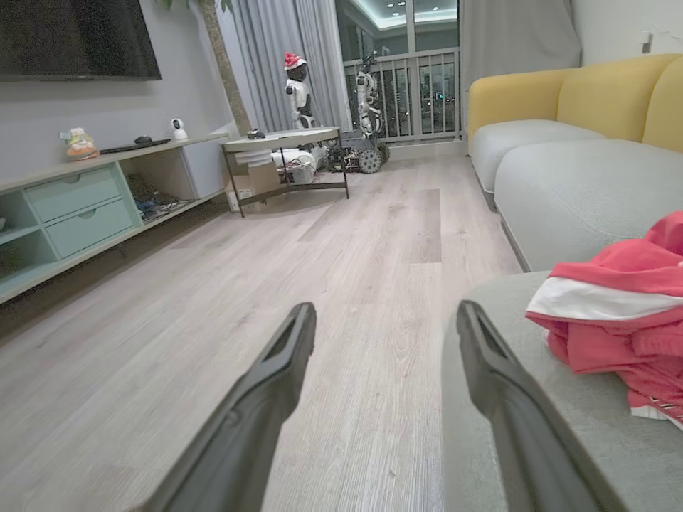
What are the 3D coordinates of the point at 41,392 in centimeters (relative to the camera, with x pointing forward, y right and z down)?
(106.1, -82.6, 37.8)

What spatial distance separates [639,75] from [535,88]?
108.7 cm

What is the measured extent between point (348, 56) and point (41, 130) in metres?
2.798

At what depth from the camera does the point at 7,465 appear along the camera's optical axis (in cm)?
83.2

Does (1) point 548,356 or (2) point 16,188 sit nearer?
(1) point 548,356

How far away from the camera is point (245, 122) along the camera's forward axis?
2920 millimetres

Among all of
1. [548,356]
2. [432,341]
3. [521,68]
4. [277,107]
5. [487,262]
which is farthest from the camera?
[277,107]

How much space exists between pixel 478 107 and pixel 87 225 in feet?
8.239

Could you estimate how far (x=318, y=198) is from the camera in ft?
8.420

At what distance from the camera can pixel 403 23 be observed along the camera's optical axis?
3.471 m

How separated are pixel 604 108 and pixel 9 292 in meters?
2.630

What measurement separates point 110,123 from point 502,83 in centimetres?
251.9

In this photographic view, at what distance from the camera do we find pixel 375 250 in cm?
156.3

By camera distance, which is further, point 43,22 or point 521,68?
point 521,68

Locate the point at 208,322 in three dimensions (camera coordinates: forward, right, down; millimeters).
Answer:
(1239, -435, 222)

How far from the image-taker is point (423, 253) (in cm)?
145.1

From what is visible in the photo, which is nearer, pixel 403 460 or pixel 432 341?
pixel 403 460

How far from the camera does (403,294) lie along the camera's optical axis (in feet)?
3.880

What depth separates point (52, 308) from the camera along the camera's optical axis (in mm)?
1583

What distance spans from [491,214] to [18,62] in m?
2.260

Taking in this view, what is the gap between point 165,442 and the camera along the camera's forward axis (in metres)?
0.804

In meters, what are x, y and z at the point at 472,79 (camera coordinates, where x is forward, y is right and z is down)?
(3.160, 1.211, -1.640)

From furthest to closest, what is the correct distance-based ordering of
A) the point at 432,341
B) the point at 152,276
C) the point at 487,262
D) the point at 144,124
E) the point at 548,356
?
the point at 144,124 → the point at 152,276 → the point at 487,262 → the point at 432,341 → the point at 548,356
